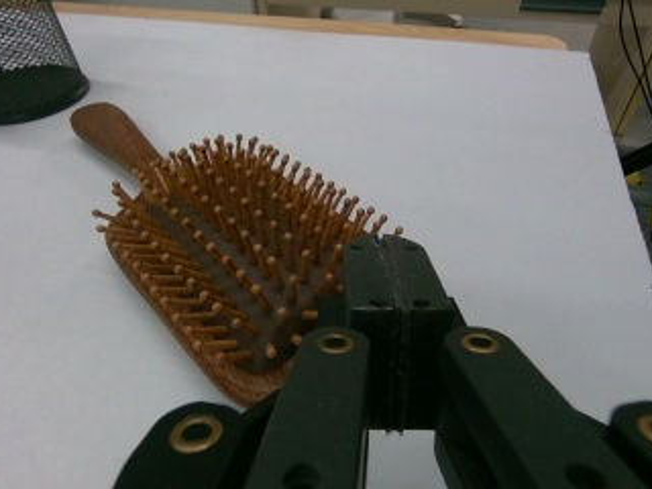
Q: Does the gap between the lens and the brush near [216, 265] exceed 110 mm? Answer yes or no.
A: yes
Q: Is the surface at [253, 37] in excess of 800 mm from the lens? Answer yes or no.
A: no
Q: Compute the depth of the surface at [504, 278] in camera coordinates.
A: 181 mm
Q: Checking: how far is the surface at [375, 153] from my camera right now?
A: 252 mm
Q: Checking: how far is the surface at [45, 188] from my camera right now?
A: 243 mm
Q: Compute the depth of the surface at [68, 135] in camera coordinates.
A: 283 mm
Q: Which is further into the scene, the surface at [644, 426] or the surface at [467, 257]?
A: the surface at [467, 257]
